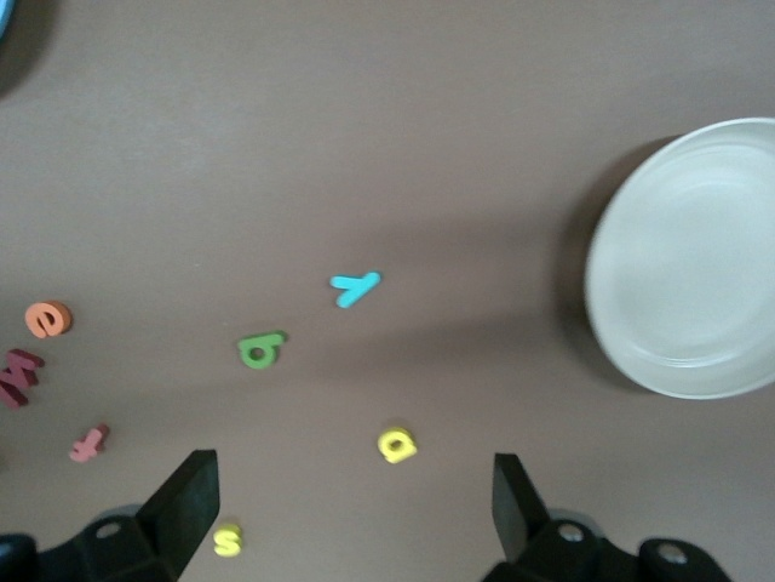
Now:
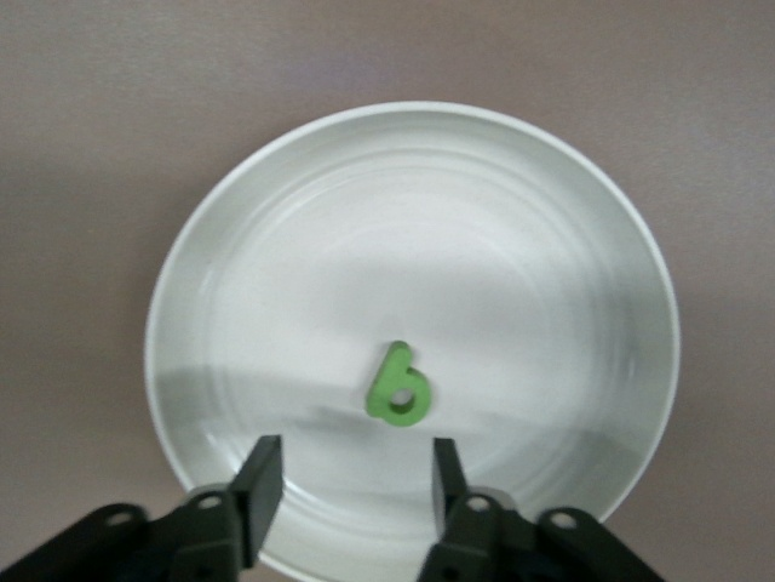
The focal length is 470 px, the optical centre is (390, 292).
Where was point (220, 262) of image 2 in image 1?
[603, 244]
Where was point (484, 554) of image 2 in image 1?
on the gripper
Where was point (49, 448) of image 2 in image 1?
[515, 382]
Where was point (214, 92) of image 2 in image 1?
[571, 160]
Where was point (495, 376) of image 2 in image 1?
[753, 254]
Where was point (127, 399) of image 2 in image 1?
[553, 340]
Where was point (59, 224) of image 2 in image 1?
[504, 257]
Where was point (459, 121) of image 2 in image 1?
[717, 129]
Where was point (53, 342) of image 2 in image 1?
[510, 322]
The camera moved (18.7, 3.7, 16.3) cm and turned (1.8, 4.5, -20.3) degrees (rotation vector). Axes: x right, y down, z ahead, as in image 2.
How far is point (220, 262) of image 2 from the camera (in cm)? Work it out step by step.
Same point in image 1: (603, 244)
Lens distortion: small
Corrected for the turn = (603, 244) rotated by (-1.8, -4.5, 20.3) degrees = (561, 328)
Disparity in x = 561 - 220 = 341 px
Pixels from centre = 561 - 390 = 171 px
Depth = (focal length * move right - pixels from centre * move ahead) / disparity = (470 * 18.7 - 171 * 16.3) / 341 = (8789 - 2787.3) / 341 = 6001.7 / 341 = 17.6 cm
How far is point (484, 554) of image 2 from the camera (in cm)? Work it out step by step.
Same point in image 1: it moves with the camera, so can't triangulate
Estimated depth ≈ 9.2 cm
